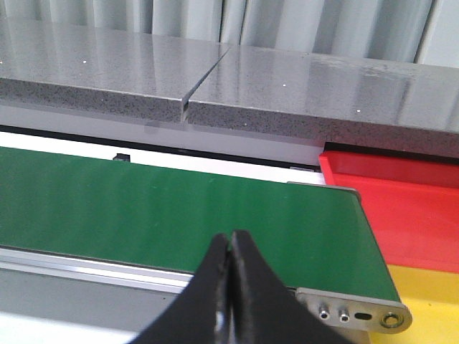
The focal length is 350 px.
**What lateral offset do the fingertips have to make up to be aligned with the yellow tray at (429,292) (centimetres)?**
18.7 centimetres right.

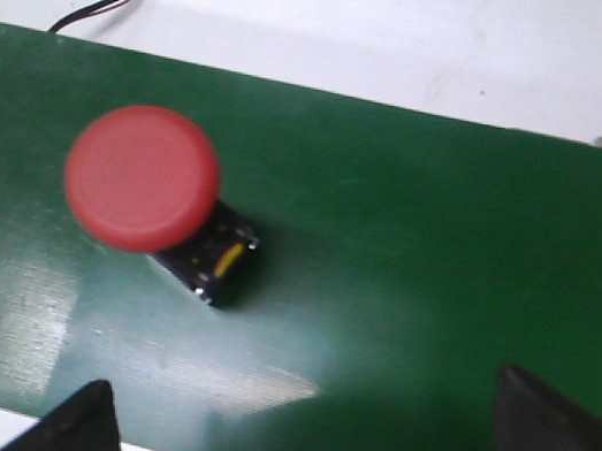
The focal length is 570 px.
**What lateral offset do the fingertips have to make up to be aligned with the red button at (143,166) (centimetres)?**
4.2 centimetres left.

